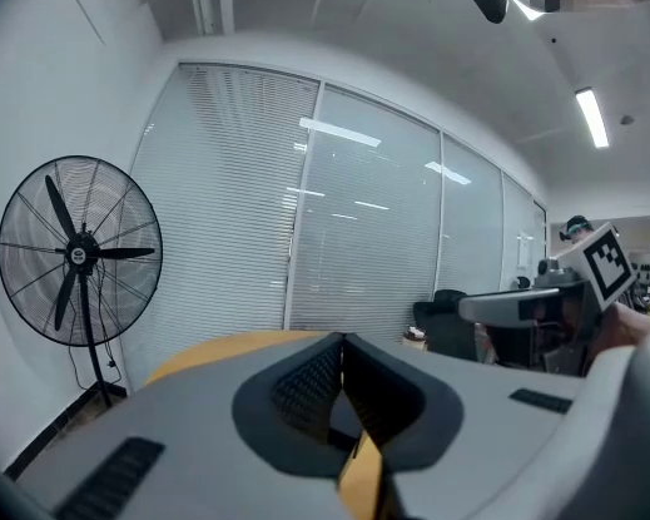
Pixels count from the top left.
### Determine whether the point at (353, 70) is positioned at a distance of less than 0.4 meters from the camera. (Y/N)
N

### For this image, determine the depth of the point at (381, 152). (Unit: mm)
1140 millimeters

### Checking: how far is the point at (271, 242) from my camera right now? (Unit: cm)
102.9 centimeters

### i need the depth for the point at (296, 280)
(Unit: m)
1.078 meters

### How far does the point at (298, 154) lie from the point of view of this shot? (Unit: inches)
40.2 inches

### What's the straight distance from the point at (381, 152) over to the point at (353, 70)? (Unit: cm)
74.2 centimeters

